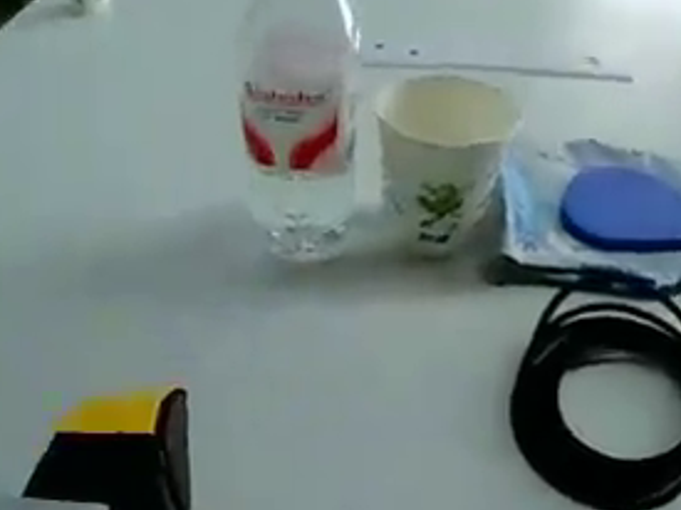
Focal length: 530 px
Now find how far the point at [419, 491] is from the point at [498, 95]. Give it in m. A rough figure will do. Roughly 0.20 metres in a straight line.
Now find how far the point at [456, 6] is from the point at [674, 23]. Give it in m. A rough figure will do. Roughly 0.37 metres in a straight line.
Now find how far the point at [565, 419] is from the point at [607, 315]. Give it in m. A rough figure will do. Roughly 0.07 metres in a straight line.
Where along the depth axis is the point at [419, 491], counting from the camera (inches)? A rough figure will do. Maybe 8 inches.
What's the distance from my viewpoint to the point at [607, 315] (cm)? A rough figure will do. About 25 centimetres.
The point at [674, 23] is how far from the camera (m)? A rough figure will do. 0.62 metres, roughly.
